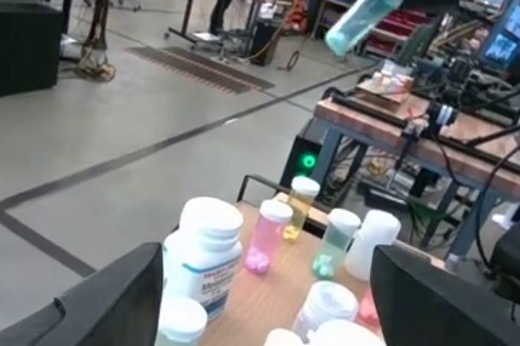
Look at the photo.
Query: Need the left-right offset of the white medicine bottle at [200, 249] wrt the fingertips. Use millimeters. Reply in plain English.
Result: 32 mm to the left, more or less.
Query: Robot, is the labelled bottle at [275, 219] under 430 mm from your finger tips? Return a boolean.
Result: true
Query: What's the distance to the white medicine bottle at [200, 249] from the camera position, in millimeters? Reply in plain English.
Result: Estimated at 295 mm.
